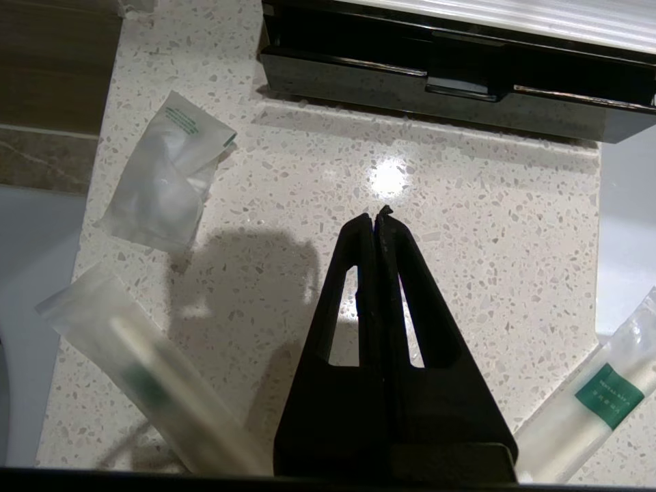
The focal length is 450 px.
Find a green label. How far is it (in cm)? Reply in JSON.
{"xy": [607, 395], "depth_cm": 25.2}
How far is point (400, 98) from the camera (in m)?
0.249
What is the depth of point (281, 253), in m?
0.263
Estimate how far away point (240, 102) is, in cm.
27.4
